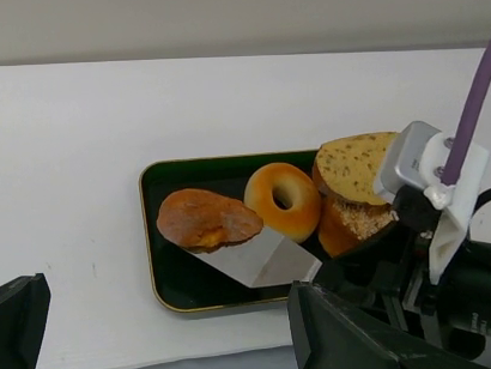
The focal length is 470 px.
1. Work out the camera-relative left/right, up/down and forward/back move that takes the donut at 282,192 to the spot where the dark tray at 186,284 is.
Left 102 millimetres / down 96 millimetres / back 28 millimetres.
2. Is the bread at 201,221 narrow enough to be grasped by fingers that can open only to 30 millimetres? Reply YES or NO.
NO.
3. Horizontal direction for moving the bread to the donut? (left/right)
Right.
